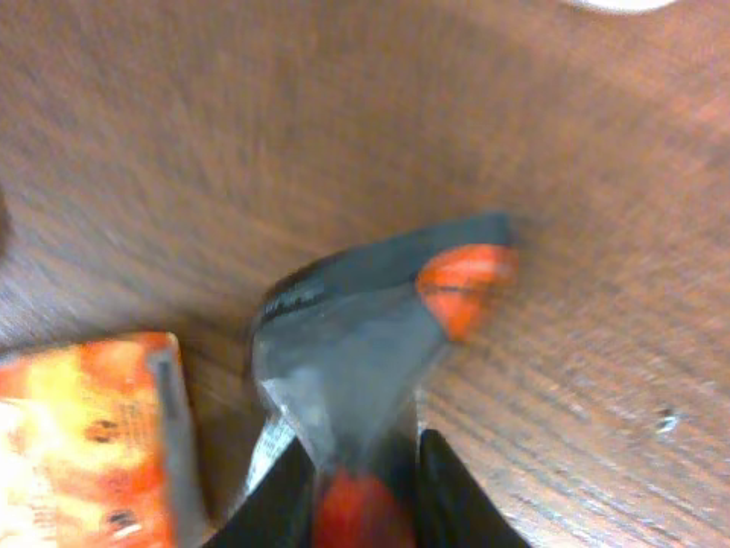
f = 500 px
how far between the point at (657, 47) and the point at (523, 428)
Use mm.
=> 89
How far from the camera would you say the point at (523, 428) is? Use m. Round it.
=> 0.11
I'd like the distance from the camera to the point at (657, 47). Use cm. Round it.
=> 11
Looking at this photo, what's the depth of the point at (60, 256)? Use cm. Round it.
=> 12
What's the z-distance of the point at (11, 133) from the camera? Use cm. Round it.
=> 12
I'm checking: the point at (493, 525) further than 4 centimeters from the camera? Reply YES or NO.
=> YES
